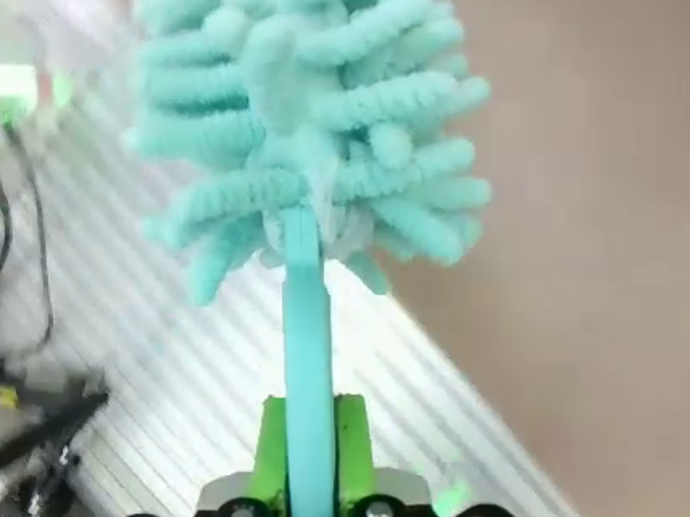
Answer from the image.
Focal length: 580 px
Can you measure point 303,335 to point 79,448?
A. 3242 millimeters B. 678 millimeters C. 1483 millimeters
B. 678 millimeters
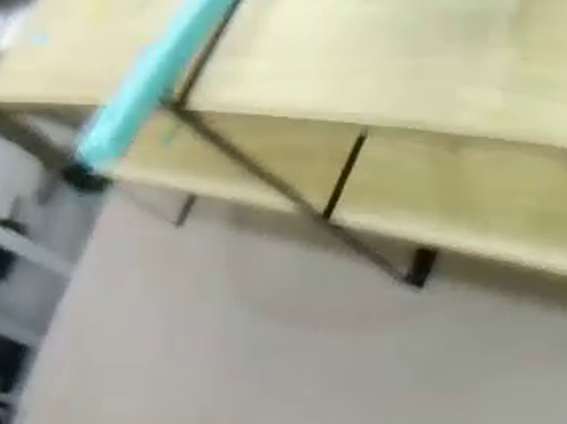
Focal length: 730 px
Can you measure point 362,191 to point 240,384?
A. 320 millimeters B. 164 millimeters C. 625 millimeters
A. 320 millimeters
